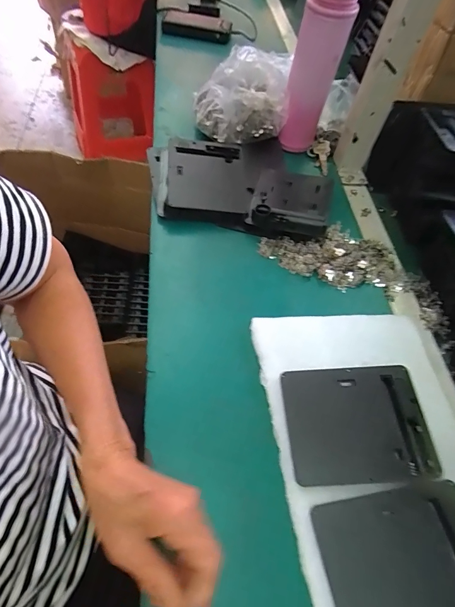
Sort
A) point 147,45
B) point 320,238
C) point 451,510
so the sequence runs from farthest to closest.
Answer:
point 147,45 > point 320,238 > point 451,510

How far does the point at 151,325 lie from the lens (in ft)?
1.356

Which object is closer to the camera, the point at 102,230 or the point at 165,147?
the point at 165,147

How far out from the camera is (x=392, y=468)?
33.4 cm

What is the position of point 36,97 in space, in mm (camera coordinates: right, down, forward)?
(-1017, -1092, 1947)

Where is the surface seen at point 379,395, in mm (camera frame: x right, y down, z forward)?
(155, 95, 372)

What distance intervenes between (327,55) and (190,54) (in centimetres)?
42.9

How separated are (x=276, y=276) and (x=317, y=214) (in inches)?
4.35

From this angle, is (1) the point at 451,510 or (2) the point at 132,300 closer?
(1) the point at 451,510

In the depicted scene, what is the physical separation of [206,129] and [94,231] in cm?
47.4

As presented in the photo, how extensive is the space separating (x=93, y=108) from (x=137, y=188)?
2.743 ft

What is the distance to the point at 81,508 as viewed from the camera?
0.333 metres

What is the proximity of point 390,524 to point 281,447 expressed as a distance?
0.109 metres

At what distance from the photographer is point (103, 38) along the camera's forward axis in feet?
4.030

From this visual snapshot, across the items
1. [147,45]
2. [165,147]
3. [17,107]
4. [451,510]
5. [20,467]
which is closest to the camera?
[20,467]

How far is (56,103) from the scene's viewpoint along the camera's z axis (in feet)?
6.408

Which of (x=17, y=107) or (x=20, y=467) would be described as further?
(x=17, y=107)

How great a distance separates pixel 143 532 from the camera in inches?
9.43

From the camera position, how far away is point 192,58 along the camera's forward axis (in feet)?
2.786

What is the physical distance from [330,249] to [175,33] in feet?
2.366

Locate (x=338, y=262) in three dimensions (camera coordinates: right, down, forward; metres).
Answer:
(0.146, -0.053, 0.487)

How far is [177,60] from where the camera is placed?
0.838 meters

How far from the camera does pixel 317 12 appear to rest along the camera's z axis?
19.85 inches
